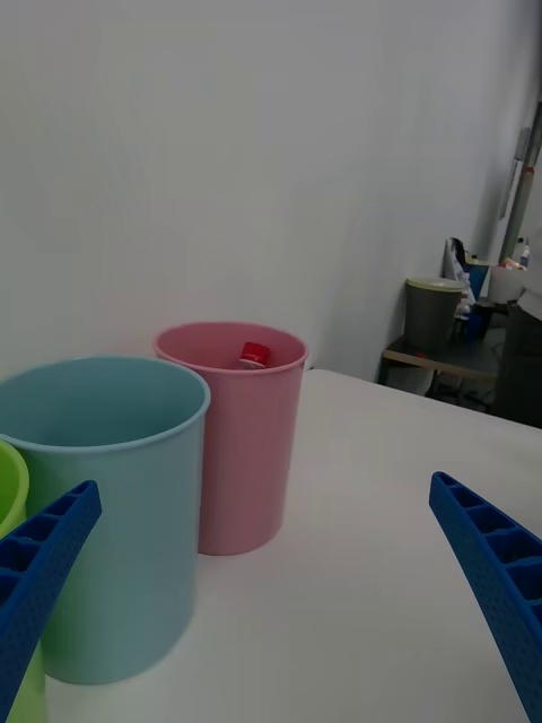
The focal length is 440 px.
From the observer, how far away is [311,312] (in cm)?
96.1

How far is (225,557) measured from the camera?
487 millimetres

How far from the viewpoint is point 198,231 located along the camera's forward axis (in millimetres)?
580

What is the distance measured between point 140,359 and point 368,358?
1.130 meters

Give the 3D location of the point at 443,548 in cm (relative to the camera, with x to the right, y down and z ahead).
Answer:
(20.7, 22.0, 52.6)

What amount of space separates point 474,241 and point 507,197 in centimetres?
203.0

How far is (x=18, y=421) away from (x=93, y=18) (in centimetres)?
35.7

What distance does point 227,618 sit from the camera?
1.370 feet

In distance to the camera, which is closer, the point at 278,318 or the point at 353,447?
the point at 353,447

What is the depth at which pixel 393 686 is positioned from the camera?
1.211 feet

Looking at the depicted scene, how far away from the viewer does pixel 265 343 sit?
0.545 metres

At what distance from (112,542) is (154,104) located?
1.423 ft

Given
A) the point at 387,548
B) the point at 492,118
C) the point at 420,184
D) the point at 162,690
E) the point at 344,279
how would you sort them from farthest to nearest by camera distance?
the point at 492,118 > the point at 420,184 > the point at 344,279 > the point at 387,548 > the point at 162,690

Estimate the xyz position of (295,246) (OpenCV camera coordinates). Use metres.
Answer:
(0.048, -0.218, 0.825)

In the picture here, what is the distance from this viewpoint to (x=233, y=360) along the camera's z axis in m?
0.559

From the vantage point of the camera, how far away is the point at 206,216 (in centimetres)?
58.7

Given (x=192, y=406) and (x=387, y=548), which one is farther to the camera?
(x=387, y=548)

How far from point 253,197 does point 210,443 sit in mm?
408

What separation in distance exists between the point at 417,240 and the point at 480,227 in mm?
1927

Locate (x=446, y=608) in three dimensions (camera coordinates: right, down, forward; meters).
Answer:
(0.179, 0.247, 0.445)

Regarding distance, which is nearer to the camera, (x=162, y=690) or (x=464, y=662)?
(x=162, y=690)

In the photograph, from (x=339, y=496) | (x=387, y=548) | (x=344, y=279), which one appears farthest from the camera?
(x=344, y=279)

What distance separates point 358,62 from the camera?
0.867 metres
